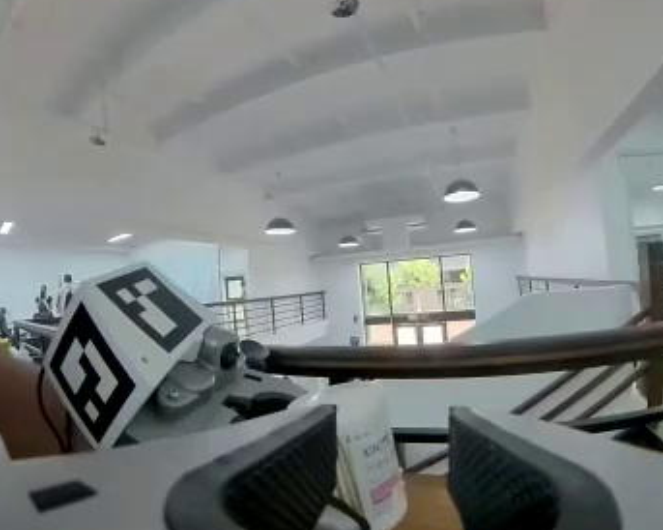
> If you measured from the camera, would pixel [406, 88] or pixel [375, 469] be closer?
Pixel [375, 469] sits closer.
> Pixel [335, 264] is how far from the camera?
20.5 ft, roughly.
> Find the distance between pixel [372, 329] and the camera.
Its depth is about 19.6 ft.
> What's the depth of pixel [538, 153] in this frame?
The depth is 10.7 ft.
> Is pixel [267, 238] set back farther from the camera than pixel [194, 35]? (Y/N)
Y.
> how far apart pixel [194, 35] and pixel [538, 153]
Around 14.6 ft.
